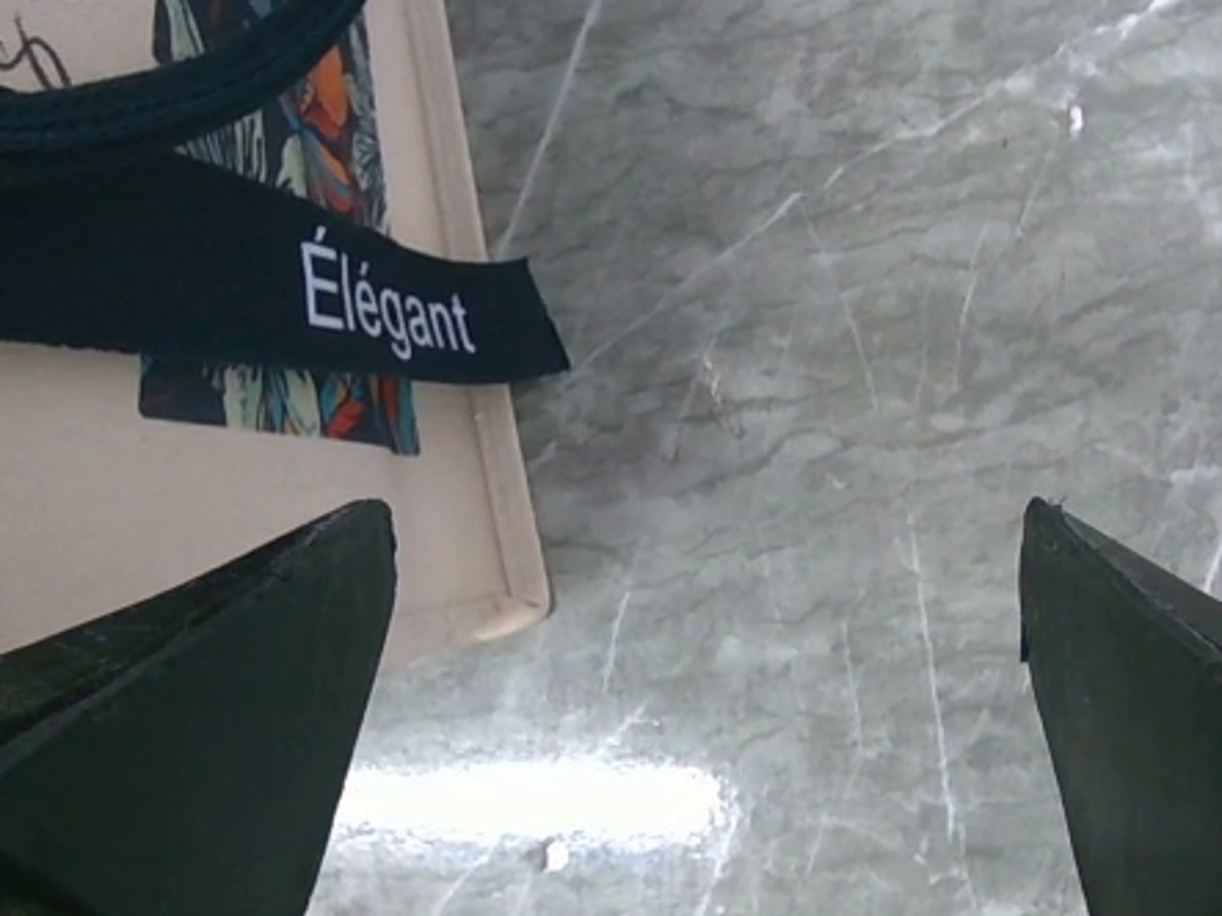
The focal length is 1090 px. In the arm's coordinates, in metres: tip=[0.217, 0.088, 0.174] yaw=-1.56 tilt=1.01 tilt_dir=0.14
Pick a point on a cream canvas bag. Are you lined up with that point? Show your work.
Cream canvas bag: at (15, 500)
Going straight down, the gripper lands at: (845, 531)
Gap right in the picture ≈ -0.105 m
Gap up in the picture ≈ 0.003 m
Picture right, in the arm's axes = (cos(yaw), sin(yaw)) = (cos(-1.56), sin(-1.56)) = (0.011, -1.000)
Picture up, in the arm's axes = (-sin(yaw), cos(yaw)) = (1.000, 0.011)
Move = gap right · picture right + gap up · picture up = -0.105 · (0.011, -1.000) + 0.003 · (1.000, 0.011) = (0.002, 0.105) m
New position = tip + move = (0.217, 0.088) + (0.002, 0.105) = (0.219, 0.193) m
Length of the move = √(0.002² + 0.105²) = 0.105 m
Lined up (within 0.02 m)? 0.105 ≥ 0.02, so no
